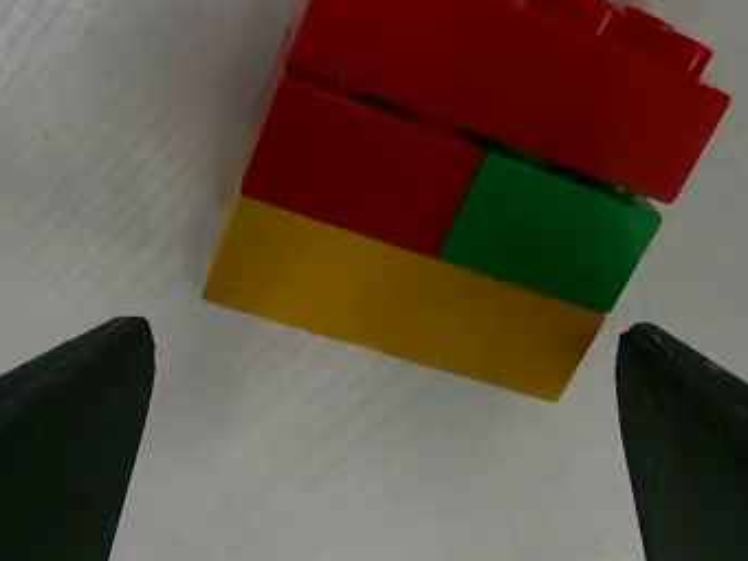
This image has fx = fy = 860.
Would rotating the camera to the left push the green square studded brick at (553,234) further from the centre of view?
Yes
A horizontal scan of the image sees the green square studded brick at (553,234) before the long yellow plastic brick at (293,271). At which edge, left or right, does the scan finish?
Left
